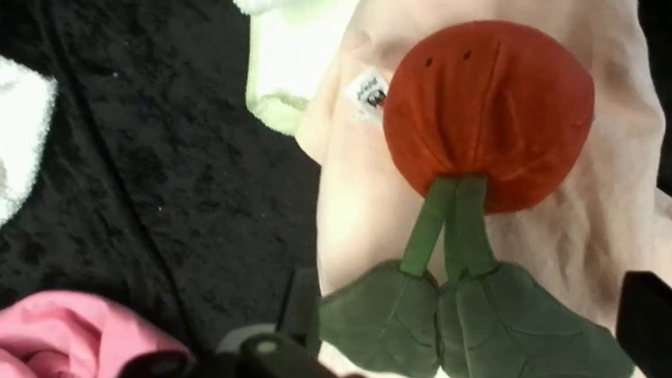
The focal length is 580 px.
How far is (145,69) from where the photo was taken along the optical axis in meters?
0.313

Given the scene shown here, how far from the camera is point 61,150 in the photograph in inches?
13.29

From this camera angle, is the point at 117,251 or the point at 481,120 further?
the point at 117,251

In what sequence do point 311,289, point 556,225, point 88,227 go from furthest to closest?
1. point 88,227
2. point 556,225
3. point 311,289

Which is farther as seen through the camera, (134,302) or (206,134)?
(134,302)

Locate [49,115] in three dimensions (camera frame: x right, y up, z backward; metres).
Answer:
(-0.155, 0.040, -0.325)

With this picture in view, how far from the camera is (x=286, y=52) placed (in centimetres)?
28.6

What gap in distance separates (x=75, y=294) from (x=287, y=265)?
125mm

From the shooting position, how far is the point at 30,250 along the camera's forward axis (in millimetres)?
364

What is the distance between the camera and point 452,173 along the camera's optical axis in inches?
7.68

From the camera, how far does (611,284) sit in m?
0.222

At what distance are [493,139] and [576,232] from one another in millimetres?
64

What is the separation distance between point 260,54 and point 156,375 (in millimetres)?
214

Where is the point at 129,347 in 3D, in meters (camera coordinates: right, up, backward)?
(-0.117, -0.090, -0.332)

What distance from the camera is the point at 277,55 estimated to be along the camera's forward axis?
289 mm

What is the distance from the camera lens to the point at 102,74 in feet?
1.043

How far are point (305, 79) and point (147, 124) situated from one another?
0.096 m

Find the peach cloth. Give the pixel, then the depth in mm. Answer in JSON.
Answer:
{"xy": [565, 239], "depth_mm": 223}
